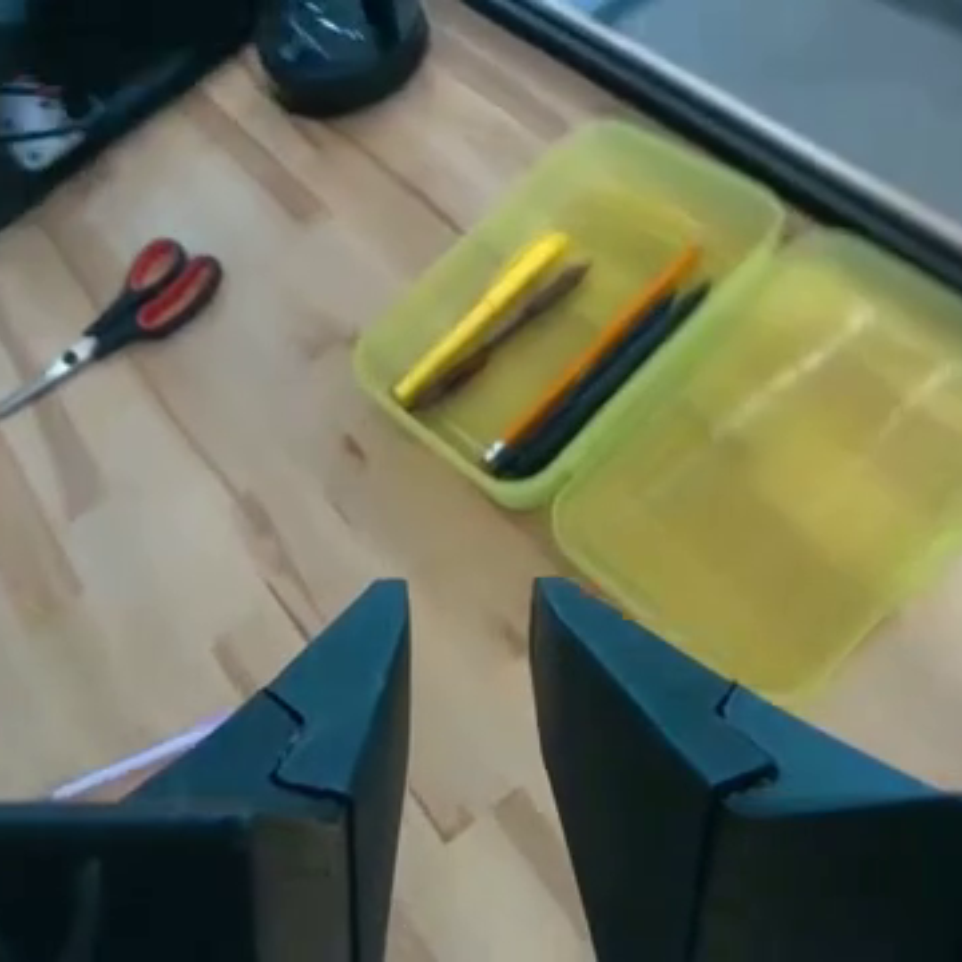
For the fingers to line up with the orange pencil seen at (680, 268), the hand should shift 0.139 meters right.
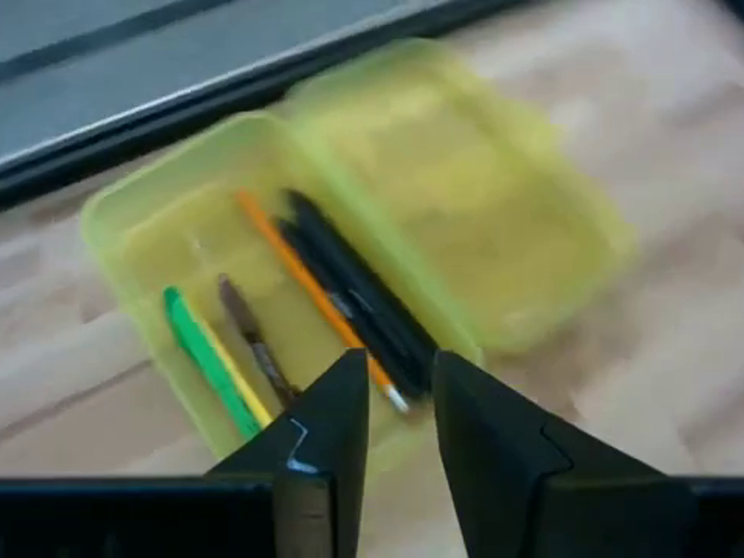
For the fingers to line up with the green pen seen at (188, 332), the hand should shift 0.106 meters left.
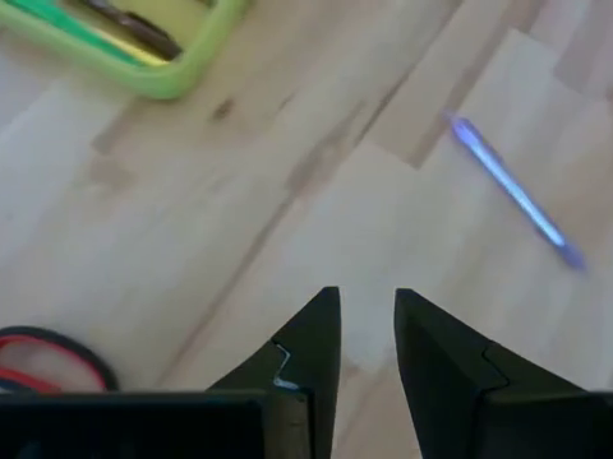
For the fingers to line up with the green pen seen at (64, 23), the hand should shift 0.173 meters left.
